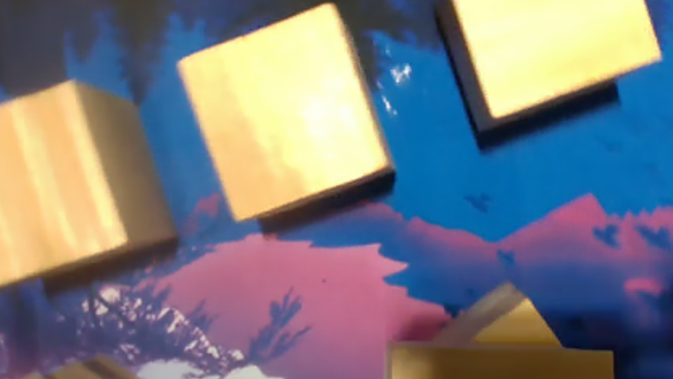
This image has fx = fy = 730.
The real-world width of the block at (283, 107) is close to 6.0 centimeters.
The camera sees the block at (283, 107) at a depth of 25.7 centimeters.
